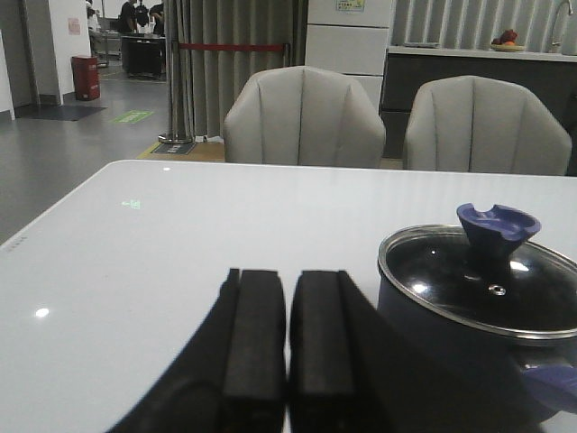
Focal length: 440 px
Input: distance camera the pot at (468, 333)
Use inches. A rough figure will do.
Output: Approximately 12 in.
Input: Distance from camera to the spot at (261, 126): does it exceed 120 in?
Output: No.
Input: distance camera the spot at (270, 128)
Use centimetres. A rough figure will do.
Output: Approximately 136 cm.
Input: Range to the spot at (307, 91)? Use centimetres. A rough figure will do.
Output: Approximately 138 cm.
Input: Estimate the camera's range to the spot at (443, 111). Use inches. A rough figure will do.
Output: Approximately 53 in.
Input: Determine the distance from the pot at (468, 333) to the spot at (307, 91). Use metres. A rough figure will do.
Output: Approximately 1.16 m.
